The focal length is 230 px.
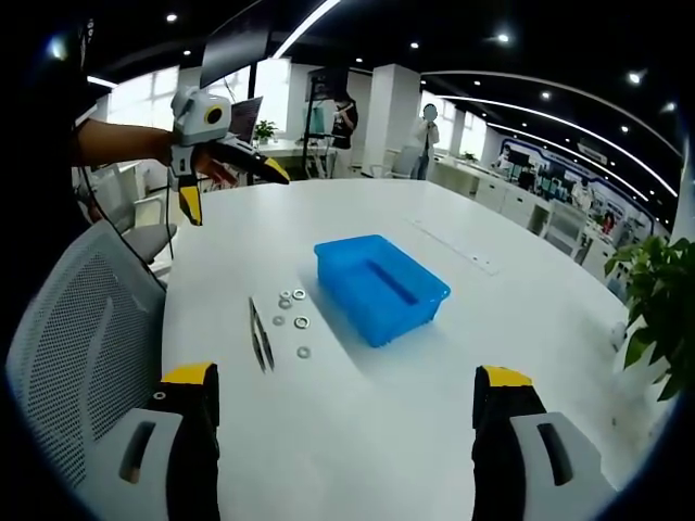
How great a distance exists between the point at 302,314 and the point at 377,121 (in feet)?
15.250

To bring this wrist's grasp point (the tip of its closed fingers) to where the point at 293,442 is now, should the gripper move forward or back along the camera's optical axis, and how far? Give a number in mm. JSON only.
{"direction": "forward", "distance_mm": 26}

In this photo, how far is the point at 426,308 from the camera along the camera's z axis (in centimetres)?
25.6

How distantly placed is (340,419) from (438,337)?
0.164m

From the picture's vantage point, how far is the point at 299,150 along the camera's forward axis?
2.201 meters

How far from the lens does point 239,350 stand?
0.225m

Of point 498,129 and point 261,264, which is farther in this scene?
point 498,129

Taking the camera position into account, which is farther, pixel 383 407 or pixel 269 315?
pixel 269 315

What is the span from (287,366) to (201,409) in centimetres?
16.8

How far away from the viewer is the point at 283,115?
11.241 ft

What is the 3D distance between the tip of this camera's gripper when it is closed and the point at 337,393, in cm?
9.9

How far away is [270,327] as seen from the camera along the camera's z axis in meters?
0.261

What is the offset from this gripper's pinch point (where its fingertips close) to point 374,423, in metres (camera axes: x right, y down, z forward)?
(0.019, 0.085, 0.050)

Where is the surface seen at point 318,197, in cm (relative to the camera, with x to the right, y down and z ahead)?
(-9.7, -21.9, 70.6)

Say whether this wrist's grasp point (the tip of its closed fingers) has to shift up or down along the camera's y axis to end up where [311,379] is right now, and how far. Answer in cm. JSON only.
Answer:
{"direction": "down", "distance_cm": 5.4}

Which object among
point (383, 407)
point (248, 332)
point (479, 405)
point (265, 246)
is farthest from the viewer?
point (265, 246)

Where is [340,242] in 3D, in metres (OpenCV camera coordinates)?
(-0.013, -0.035, 0.348)

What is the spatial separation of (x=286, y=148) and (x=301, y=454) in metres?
2.657

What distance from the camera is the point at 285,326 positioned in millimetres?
266

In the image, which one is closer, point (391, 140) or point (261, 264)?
point (261, 264)

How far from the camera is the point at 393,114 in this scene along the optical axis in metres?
3.656

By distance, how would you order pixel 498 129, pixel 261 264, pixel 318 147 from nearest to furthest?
pixel 261 264 → pixel 318 147 → pixel 498 129

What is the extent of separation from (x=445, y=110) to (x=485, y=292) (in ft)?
19.621

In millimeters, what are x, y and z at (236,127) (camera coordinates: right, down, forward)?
(-482, -590, 765)

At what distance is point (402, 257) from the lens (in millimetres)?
341

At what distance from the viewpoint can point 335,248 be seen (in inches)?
13.62

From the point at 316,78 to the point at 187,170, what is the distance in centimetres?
210.8
